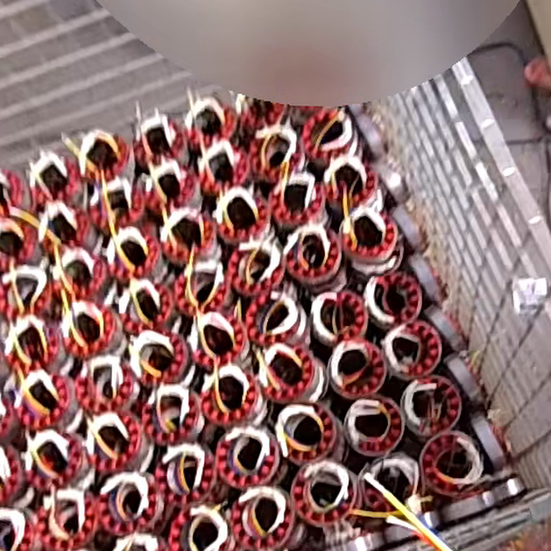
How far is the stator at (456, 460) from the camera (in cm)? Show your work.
Opposite edges: (452, 430), (452, 497)
True span ≈ 9.8 cm
Span in the image = 497 − 430 = 67 px
Focal length ≈ 640 px
Distance = focal length × true span ÷ span in the image = 640 × 9.8 ÷ 67 = 93.6 cm
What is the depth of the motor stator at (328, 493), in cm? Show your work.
Opposite edges: (290, 492), (358, 492)
True span ≈ 9.4 cm
Span in the image = 358 − 290 = 68 px
Distance = focal length × true span ÷ span in the image = 640 × 9.4 ÷ 68 = 88.5 cm
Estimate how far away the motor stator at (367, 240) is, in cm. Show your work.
Opposite edges: (368, 206), (368, 275)
True span ≈ 10.7 cm
Span in the image = 275 − 206 = 69 px
Distance = focal length × true span ÷ span in the image = 640 × 10.7 ÷ 69 = 99.2 cm
